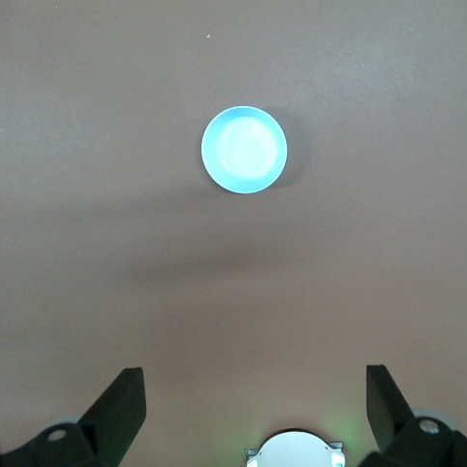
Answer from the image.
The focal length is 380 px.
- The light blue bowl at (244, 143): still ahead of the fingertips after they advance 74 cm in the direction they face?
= No
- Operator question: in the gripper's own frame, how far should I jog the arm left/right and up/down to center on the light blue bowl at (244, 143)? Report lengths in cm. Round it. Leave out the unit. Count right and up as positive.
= -4, 15
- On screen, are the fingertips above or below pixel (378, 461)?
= Above
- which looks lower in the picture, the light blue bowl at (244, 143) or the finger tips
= The finger tips
